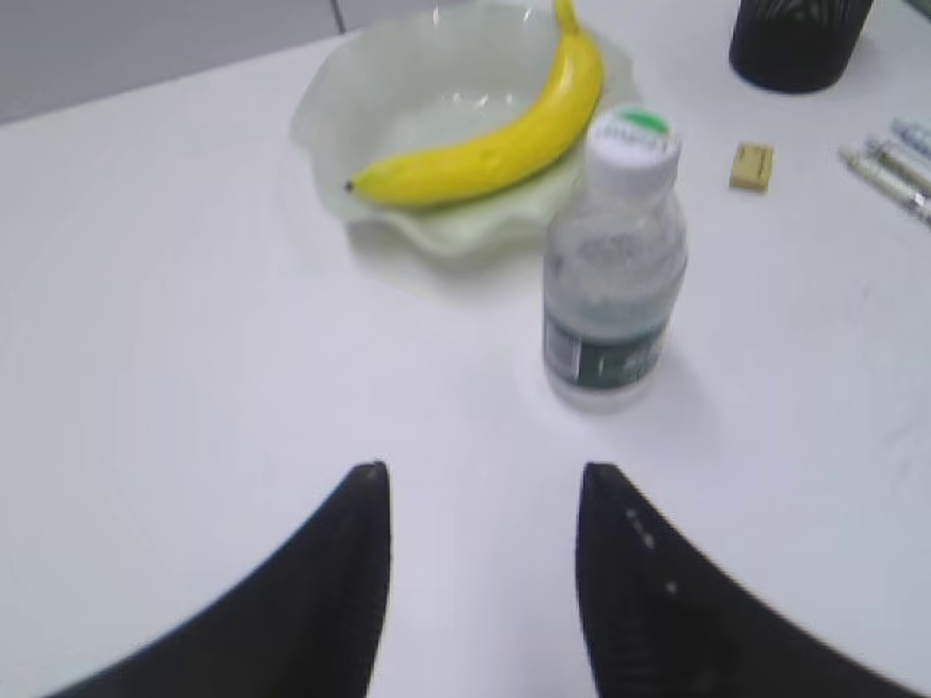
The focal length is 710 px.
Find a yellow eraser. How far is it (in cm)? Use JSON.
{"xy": [751, 170], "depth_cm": 43.8}
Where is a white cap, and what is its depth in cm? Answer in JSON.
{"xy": [632, 146], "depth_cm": 24.0}
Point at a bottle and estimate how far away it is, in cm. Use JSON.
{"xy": [616, 246], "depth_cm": 26.6}
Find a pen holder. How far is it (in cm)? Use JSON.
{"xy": [790, 44], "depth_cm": 46.0}
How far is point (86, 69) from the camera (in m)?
0.530
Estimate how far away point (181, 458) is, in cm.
38.0
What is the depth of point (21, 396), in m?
0.410
